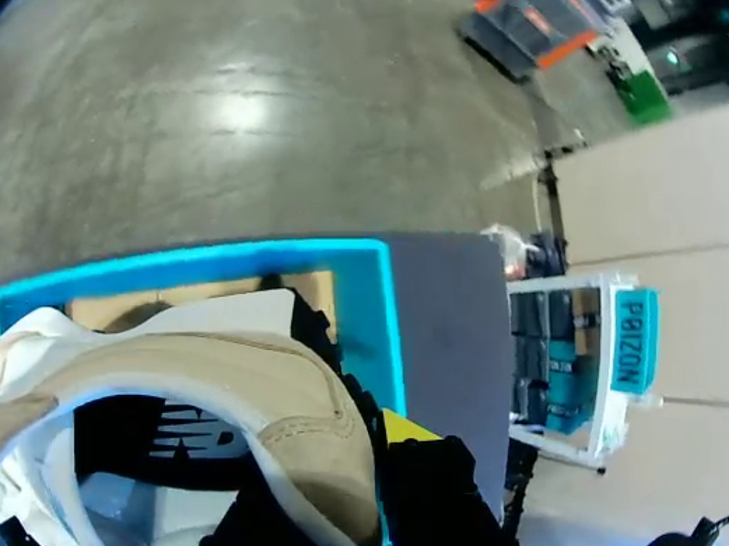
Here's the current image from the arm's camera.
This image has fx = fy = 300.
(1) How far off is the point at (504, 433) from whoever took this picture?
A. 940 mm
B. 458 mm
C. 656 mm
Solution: B.
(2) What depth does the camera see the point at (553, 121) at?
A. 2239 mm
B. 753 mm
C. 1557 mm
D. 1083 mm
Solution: A.
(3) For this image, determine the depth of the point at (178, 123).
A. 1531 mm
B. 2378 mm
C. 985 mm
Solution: C.
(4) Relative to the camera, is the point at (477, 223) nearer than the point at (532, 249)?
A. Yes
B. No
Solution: B.
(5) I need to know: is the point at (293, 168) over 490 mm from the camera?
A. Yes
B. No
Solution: A.
